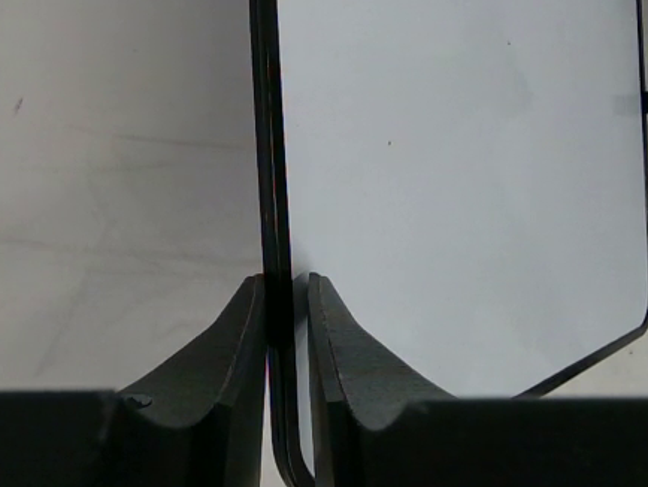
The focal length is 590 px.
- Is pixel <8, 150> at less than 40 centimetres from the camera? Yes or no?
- Yes
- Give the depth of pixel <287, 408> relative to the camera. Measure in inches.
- About 5.7 inches from the camera.
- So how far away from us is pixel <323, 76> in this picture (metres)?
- About 0.163 metres.
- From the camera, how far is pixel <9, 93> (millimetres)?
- Somewhere near 323 millimetres.
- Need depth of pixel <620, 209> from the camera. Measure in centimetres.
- About 30.5 centimetres.
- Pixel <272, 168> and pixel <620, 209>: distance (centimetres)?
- I'd say 22.6 centimetres.
